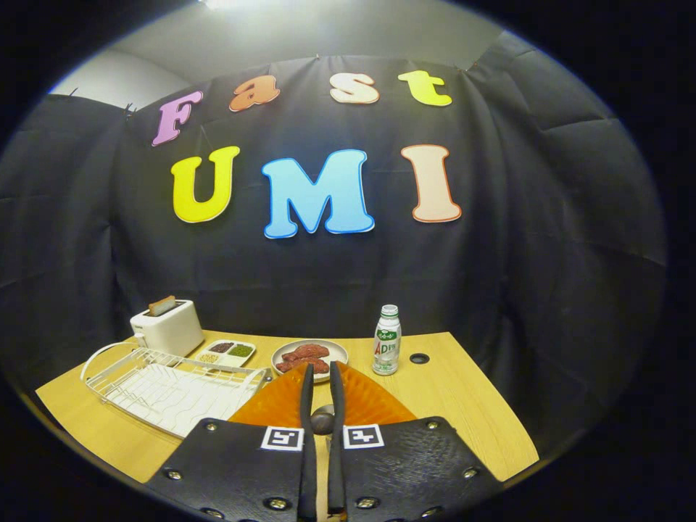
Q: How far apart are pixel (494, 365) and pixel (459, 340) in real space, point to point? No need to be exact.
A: 23 centimetres
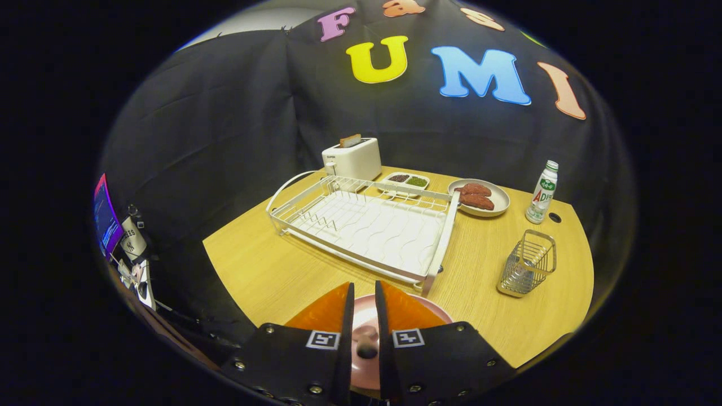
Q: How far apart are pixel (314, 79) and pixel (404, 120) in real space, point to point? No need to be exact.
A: 58 centimetres
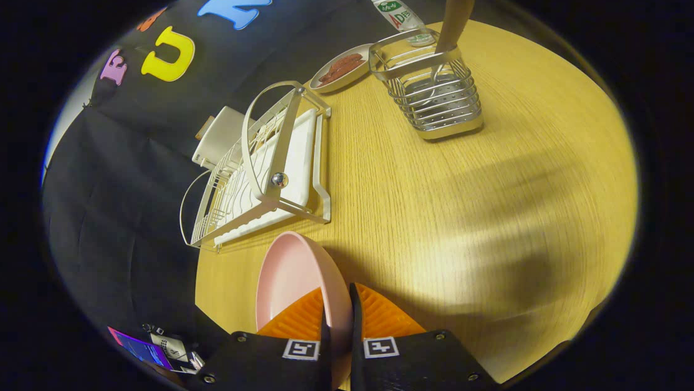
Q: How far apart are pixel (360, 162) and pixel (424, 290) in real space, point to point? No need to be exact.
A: 17 centimetres
